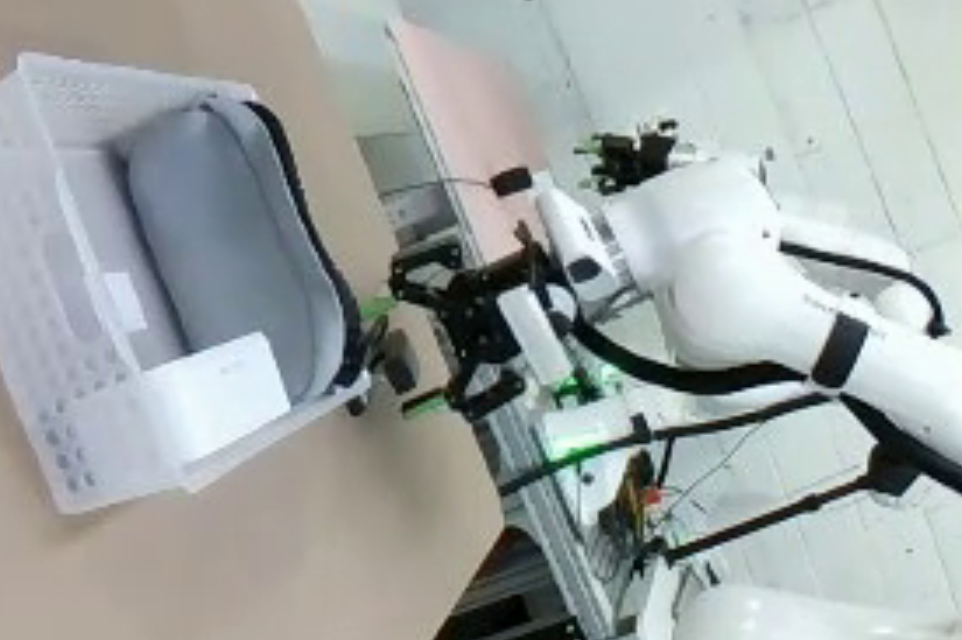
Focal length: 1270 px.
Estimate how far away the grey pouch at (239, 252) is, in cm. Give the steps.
Real size ≈ 18.8 cm
Edges: (179, 109), (302, 403)
Apparent size = √((302 - 179)² + (403 - 109)²) = 319 px
Depth = focal length · real size / apparent size = 1270 · 18.8 / 319 = 74.8 cm
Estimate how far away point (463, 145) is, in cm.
217.4
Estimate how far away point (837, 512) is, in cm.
335.0
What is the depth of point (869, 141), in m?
3.15
